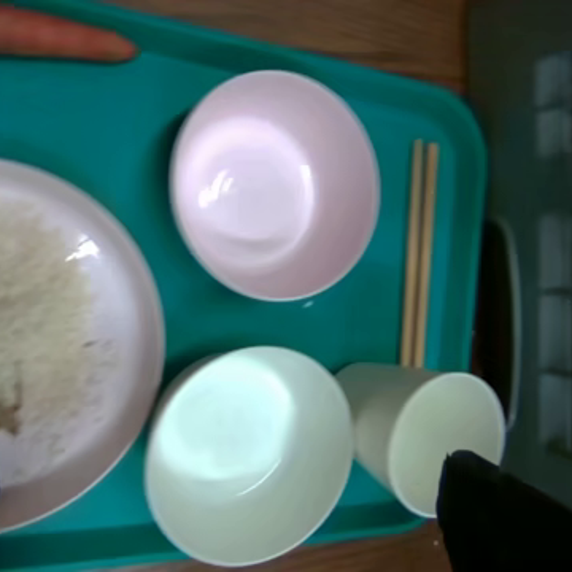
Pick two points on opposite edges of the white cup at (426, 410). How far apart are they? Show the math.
Real span ≈ 7.5 cm
Opposite edges: (362, 465), (469, 374)
Apparent span = √((469 - 362)² + (465 - 374)²) = 140 px
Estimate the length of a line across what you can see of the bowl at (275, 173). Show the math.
Real span ≈ 11.8 cm
Opposite edges: (274, 72), (274, 299)
Apparent span = 299 - 72 = 227 px
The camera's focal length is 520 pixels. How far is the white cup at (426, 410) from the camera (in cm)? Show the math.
Depth = focal length · real span / apparent span = 520 · 7.5 / 140 = 27.9 cm
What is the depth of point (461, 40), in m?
0.366
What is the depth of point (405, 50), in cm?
35.0
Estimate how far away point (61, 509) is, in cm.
28.8
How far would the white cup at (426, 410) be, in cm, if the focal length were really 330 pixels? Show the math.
Depth = focal length · real span / apparent span = 330 · 7.5 / 140 = 17.7 cm
